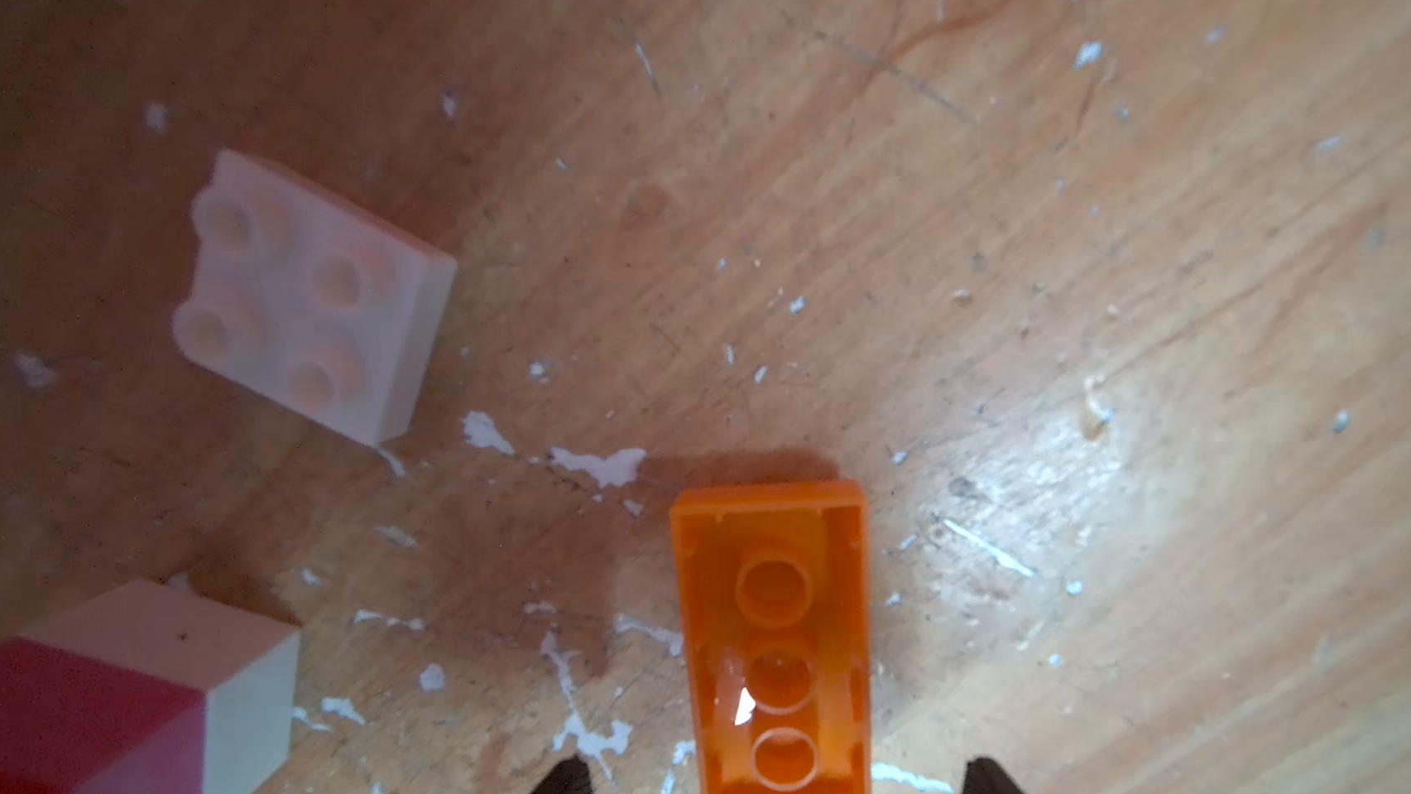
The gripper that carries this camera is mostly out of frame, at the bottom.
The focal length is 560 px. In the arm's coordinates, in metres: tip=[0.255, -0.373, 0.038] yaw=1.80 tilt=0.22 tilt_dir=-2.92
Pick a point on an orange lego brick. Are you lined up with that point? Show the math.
Orange lego brick: at (774, 661)
Going straight down, the gripper lands at: (773, 760)
Error right in the picture ≈ 0.000 m
Error up in the picture ≈ 0.018 m
Picture right, in the arm's axes = (cos(yaw), sin(yaw)) = (cos(1.80), sin(1.80)) = (-0.227, 0.974)
Picture up, in the arm's axes = (-sin(yaw), cos(yaw)) = (-0.974, -0.227)
Move = error right · picture right + error up · picture up = 0.000 · (-0.227, 0.974) + 0.018 · (-0.974, -0.227) = (-0.018, -0.004) m
Goal = tip + move = (0.255, -0.373) + (-0.018, -0.004) = (0.237, -0.377) m
Length of the move = √((-0.018)² + (-0.004)²) = 0.018 m
Lined up (within 0.02 m)? 0.018 < 0.02, so yes
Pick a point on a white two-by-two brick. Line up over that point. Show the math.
White two-by-two brick: at (313, 300)
Going straight down, the gripper lands at: (773, 760)
Error right in the picture ≈ -0.070 m
Error up in the picture ≈ 0.076 m
Picture right, in the arm's axes = (cos(yaw), sin(yaw)) = (cos(1.80), sin(1.80)) = (-0.227, 0.974)
Picture up, in the arm's axes = (-sin(yaw), cos(yaw)) = (-0.974, -0.227)
Move = error right · picture right + error up · picture up = -0.070 · (-0.227, 0.974) + 0.076 · (-0.974, -0.227) = (-0.058, -0.085) m
Goal = tip + move = (0.255, -0.373) + (-0.058, -0.085) = (0.197, -0.458) m
Length of the move = √((-0.058)² + (-0.085)²) = 0.103 m
Lined up already (within 0.02 m)? 0.103 ≥ 0.02, so no
